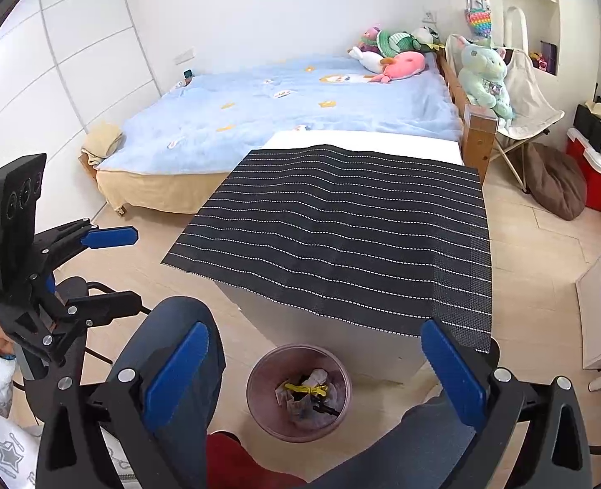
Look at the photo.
Given the surface at (x=273, y=442) and the surface at (x=274, y=75), return the one closer to the camera.
the surface at (x=273, y=442)
If you stretched a string from the surface at (x=274, y=75) straight to the surface at (x=231, y=460), how long would it be? (in cm) Roughly is fine.
171 cm
How far would I have to move to get from the surface at (x=510, y=352) to the surface at (x=227, y=92) in a straight line? (in cm) Roughly is fine.
180 cm
How far away does the surface at (x=136, y=196) sit from the point where this was shot? (in cm) Roughly is fine.
111 cm
i need the depth for the surface at (x=510, y=352)
(in cm) Roughly is fine.
52 cm
Where along the depth axis is the surface at (x=231, y=460), counting from the camera? (in cm) Roughly is fine.
28 cm
